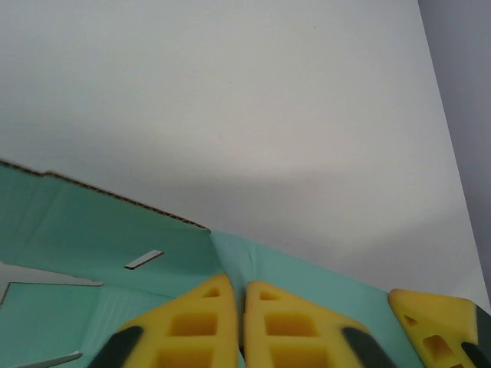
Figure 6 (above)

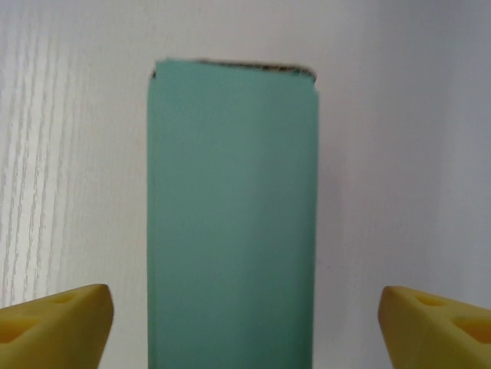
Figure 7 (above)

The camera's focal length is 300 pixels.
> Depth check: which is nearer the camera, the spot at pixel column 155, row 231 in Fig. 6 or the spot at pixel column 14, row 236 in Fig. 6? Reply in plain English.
Depth-wise, of the spot at pixel column 155, row 231 in Fig. 6 and the spot at pixel column 14, row 236 in Fig. 6, the nearer is the spot at pixel column 14, row 236 in Fig. 6.
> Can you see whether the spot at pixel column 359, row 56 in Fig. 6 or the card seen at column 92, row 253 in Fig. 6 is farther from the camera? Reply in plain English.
Given the spot at pixel column 359, row 56 in Fig. 6 and the card seen at column 92, row 253 in Fig. 6, the farther one from the lens is the spot at pixel column 359, row 56 in Fig. 6.
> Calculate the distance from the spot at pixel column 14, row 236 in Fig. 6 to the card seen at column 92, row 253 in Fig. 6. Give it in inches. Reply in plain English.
The Euclidean distance from the spot at pixel column 14, row 236 in Fig. 6 to the card seen at column 92, row 253 in Fig. 6 measures 1.5 inches.
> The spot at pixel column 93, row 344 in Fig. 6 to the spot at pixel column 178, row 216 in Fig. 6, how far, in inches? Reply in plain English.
Measured point to point, the spot at pixel column 93, row 344 in Fig. 6 and the spot at pixel column 178, row 216 in Fig. 6 are 3.5 inches apart.
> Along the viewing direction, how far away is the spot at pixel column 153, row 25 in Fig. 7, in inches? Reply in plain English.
The spot at pixel column 153, row 25 in Fig. 7 appears at a camera distance of 6.4 inches.
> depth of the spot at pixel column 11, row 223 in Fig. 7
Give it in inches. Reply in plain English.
Relative to the camera, the spot at pixel column 11, row 223 in Fig. 7 sits at a depth of 6.0 inches.
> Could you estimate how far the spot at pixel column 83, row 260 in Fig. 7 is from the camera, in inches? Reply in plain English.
The spot at pixel column 83, row 260 in Fig. 7 sits 6.2 inches from the camera.
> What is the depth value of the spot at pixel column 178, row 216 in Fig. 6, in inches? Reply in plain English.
Measured from the camera, the spot at pixel column 178, row 216 in Fig. 6 is 8.1 inches away.
